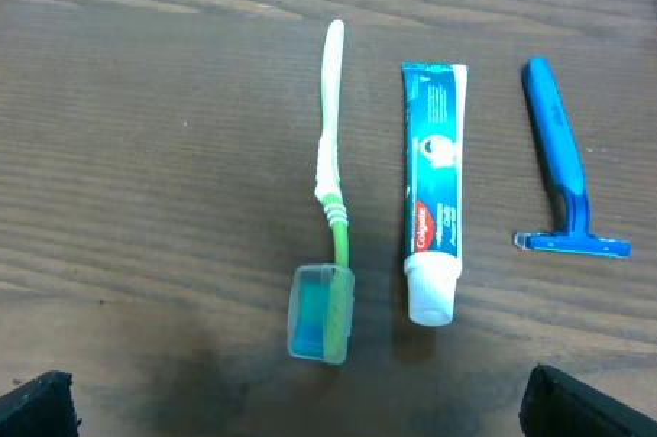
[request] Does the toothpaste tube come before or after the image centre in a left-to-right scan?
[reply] After
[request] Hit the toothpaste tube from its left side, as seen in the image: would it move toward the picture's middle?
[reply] No
